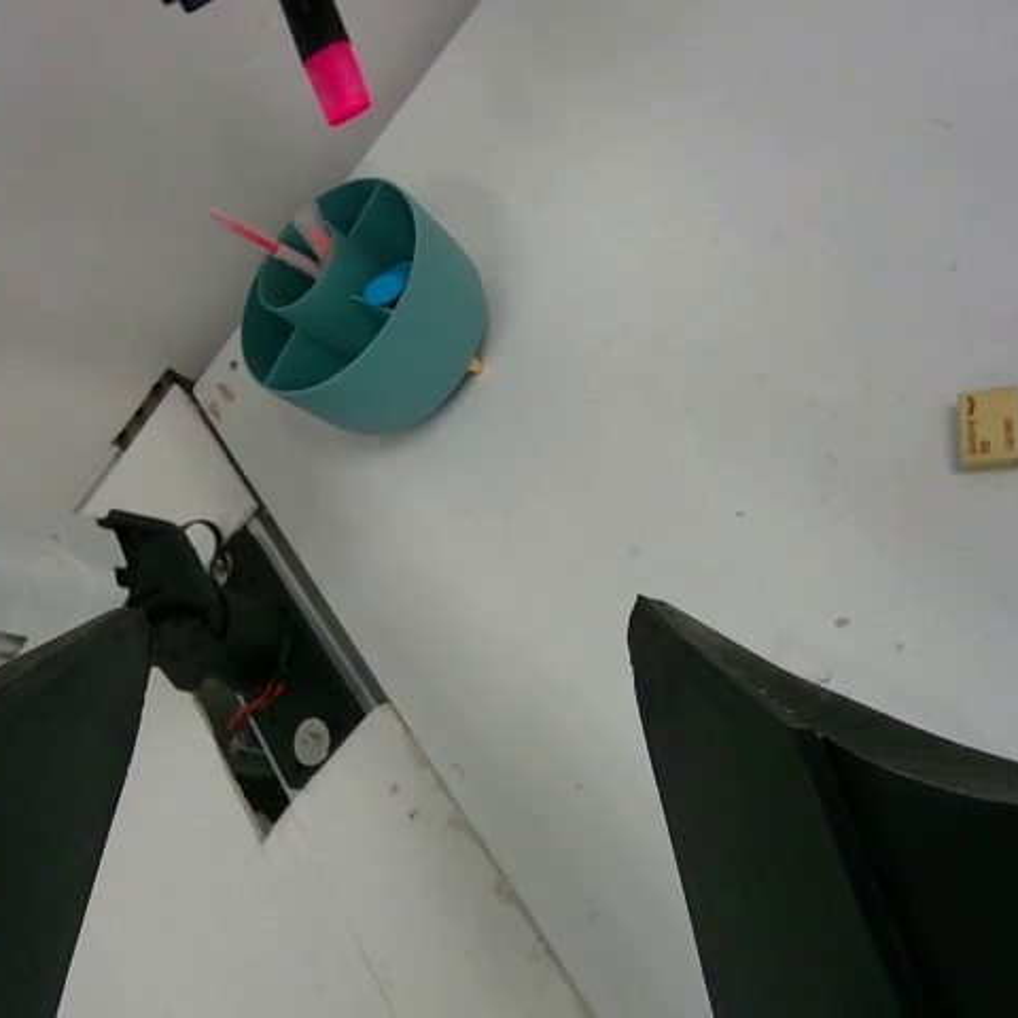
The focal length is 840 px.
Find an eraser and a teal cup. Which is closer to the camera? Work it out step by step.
Eraser: at (991, 414), depth ≈ 34.8 cm
Teal cup: at (367, 370), depth ≈ 48.1 cm
Depths: 34.8 < 48.1
Closer to the camera: eraser
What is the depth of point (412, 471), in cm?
55.5
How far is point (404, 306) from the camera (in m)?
0.47
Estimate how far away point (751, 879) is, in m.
0.10
